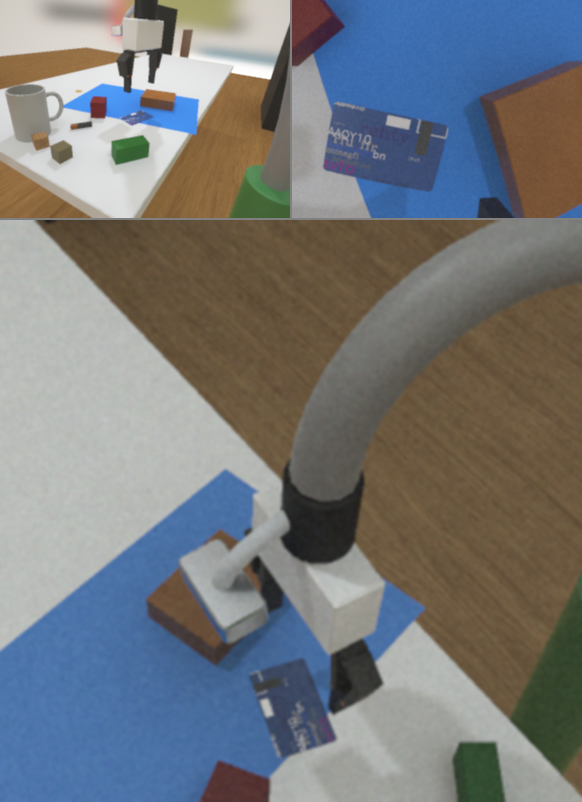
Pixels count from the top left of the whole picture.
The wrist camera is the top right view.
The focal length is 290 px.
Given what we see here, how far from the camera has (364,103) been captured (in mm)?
206

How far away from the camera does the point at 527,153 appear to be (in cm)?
19.3

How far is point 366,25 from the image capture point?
0.650 ft

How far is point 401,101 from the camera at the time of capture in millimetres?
209

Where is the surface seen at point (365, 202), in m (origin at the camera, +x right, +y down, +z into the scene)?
(-0.055, 0.074, 0.216)

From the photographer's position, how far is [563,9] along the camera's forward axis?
218 mm

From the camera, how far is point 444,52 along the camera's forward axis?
20.9 cm

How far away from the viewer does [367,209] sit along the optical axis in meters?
0.217

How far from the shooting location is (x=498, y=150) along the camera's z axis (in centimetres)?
21.6
